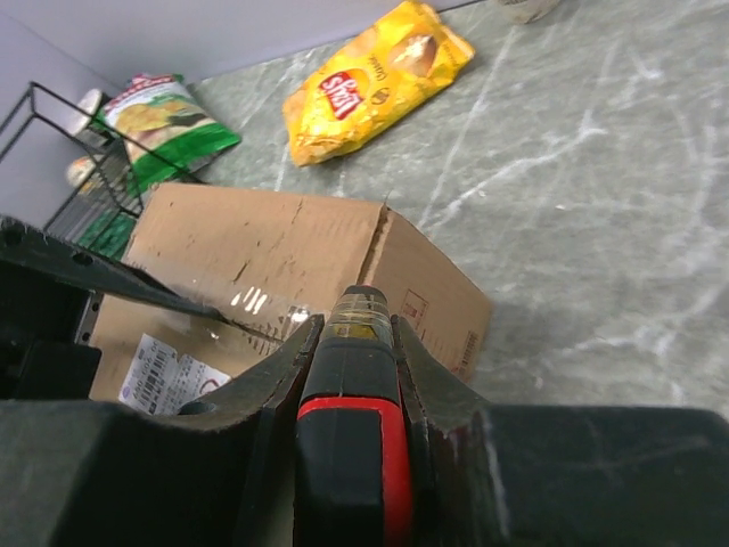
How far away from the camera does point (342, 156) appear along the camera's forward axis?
1.839 ft

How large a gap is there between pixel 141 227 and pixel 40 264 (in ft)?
0.496

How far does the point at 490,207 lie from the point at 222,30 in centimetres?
55.1

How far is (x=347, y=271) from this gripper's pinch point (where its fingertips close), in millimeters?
97

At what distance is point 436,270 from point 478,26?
0.365 m

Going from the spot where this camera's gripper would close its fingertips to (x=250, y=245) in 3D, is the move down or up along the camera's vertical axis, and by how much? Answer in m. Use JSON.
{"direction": "up", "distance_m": 0.035}

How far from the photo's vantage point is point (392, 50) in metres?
0.541

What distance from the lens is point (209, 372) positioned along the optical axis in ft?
0.892

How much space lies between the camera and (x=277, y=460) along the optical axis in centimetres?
7.6

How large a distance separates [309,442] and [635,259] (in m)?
0.351

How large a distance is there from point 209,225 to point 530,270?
0.266m

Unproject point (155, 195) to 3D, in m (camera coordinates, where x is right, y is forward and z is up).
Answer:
(-0.189, 0.387, 0.066)

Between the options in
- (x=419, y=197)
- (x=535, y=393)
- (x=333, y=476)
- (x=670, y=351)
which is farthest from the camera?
(x=419, y=197)

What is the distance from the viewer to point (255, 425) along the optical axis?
0.213 feet

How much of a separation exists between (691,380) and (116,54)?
0.989m

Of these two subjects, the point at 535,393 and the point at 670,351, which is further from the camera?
the point at 535,393

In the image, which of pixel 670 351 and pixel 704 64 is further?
pixel 704 64

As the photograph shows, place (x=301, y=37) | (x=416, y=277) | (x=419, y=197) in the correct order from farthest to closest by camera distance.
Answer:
(x=301, y=37), (x=419, y=197), (x=416, y=277)

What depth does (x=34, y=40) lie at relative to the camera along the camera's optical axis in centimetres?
79.2

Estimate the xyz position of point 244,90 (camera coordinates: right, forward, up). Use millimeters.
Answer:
(-213, 739, 300)

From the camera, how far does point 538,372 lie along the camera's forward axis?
0.356 metres

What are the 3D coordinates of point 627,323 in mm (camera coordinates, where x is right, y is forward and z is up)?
(192, 336, -39)

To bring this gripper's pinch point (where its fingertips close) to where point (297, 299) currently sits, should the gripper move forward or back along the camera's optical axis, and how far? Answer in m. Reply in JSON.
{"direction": "forward", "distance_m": 0.106}

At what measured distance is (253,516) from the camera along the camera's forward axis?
0.068 metres

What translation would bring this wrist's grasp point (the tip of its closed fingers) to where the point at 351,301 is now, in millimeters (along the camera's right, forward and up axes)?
(-2, 5, 8)

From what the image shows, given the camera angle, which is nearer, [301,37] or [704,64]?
[704,64]

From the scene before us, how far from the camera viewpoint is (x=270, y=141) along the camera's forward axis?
653 millimetres
